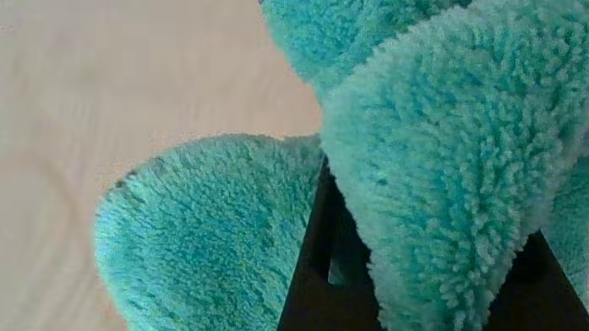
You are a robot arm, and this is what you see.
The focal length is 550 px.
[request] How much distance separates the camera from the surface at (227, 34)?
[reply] 48.3 cm
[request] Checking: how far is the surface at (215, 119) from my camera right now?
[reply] 43.7 cm
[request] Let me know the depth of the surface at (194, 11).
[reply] 49.7 cm
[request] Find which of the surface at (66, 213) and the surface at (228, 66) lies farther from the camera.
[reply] The surface at (228, 66)
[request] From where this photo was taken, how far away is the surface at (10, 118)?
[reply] 43.4 cm
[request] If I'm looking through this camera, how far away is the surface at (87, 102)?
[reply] 44.3 cm
